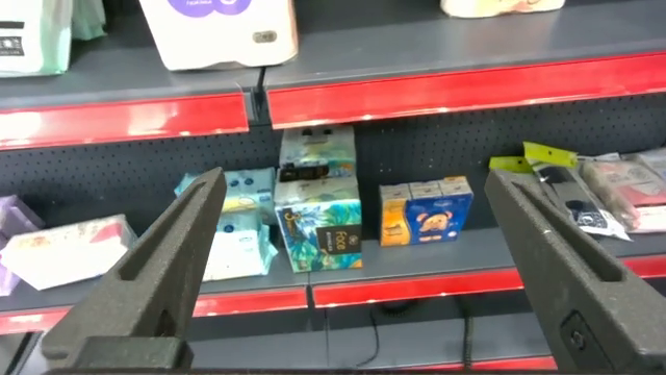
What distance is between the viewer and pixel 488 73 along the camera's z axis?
346 mm

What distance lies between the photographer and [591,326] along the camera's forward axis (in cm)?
7.6

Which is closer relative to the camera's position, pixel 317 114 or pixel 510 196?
pixel 510 196

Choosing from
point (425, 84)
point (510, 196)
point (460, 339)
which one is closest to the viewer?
point (510, 196)

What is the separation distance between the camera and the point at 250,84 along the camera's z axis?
1.179ft

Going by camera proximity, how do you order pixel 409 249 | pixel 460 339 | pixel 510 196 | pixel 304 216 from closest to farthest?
pixel 510 196
pixel 304 216
pixel 409 249
pixel 460 339

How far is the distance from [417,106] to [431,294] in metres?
0.44

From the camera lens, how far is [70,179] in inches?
31.58

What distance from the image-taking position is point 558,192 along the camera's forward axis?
68.7cm

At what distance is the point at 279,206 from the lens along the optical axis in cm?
53.2

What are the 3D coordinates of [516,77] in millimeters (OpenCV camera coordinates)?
(187, -116, 348)

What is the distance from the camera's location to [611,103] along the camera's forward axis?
2.453 feet

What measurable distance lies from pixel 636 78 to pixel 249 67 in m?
0.41

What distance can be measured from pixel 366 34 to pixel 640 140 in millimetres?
783

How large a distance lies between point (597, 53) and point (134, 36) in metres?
0.58

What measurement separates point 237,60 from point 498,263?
577 mm

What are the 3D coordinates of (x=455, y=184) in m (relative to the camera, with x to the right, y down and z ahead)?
(0.216, -0.011, 0.610)

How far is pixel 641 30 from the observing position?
1.196ft

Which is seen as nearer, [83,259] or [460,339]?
[83,259]

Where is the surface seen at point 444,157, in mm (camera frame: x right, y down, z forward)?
(264, -80, 816)

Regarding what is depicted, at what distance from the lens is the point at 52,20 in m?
0.41

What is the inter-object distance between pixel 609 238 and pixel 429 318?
48.6cm

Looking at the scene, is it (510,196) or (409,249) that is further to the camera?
(409,249)
